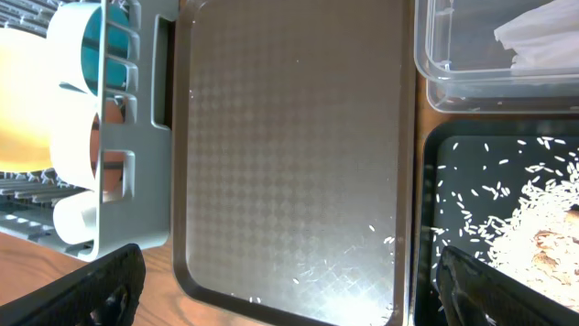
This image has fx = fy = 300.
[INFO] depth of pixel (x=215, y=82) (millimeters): 383
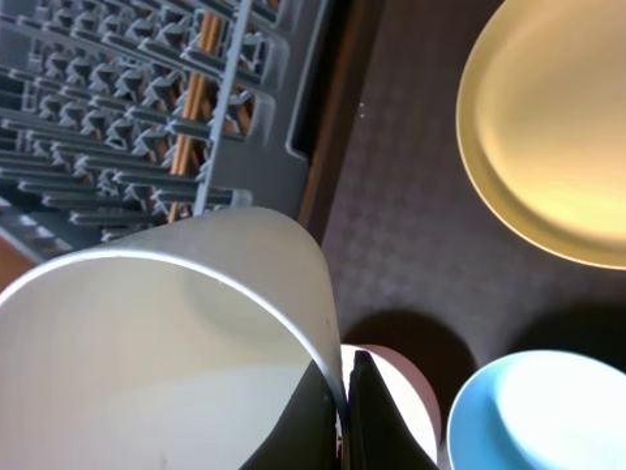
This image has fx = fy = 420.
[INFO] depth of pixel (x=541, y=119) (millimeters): 255
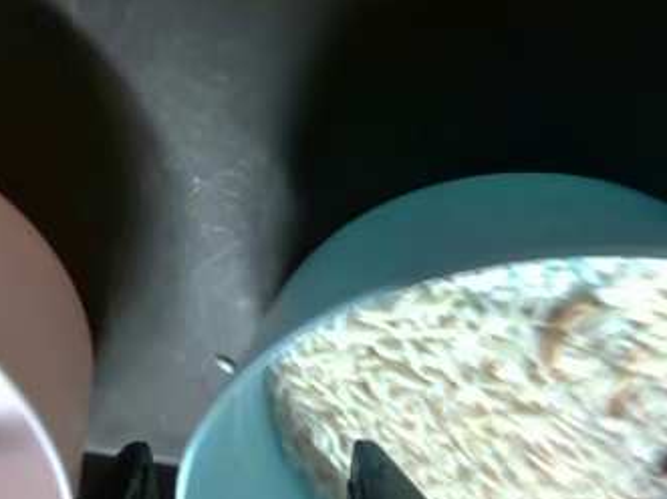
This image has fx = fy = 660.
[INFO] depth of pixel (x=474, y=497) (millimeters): 167
